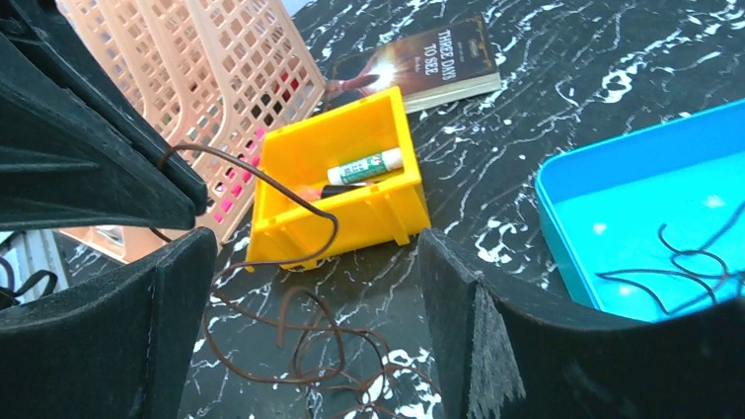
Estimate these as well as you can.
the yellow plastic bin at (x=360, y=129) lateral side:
right
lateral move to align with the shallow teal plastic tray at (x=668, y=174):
right: 257 millimetres
